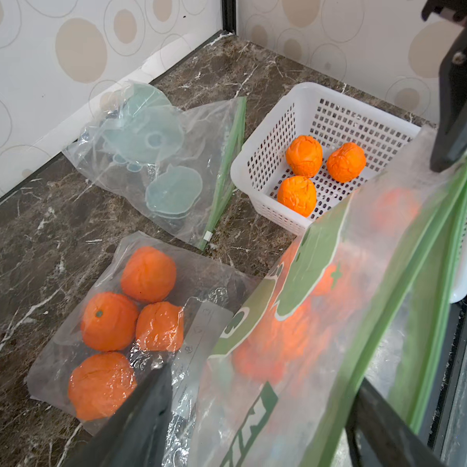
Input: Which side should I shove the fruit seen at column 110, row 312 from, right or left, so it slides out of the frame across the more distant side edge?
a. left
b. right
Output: a
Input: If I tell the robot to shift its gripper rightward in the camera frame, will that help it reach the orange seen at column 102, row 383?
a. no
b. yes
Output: a
